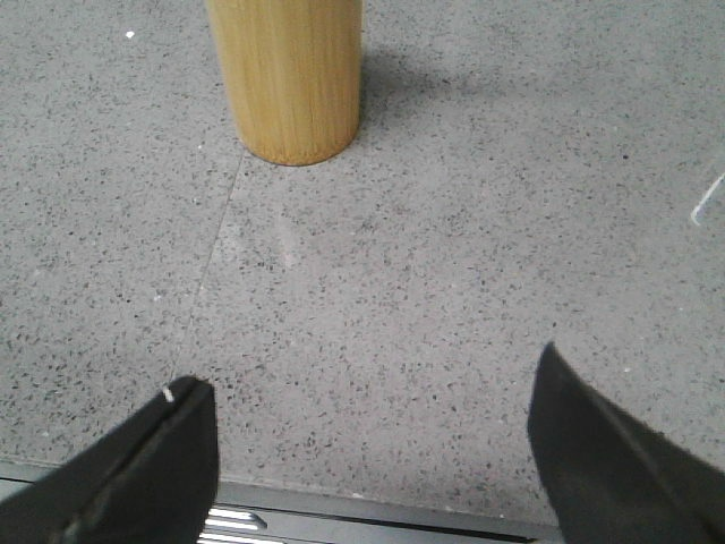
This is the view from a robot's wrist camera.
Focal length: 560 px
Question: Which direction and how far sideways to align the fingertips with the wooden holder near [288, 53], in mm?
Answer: 39 mm left

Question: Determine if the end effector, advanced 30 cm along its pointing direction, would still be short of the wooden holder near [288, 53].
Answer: no

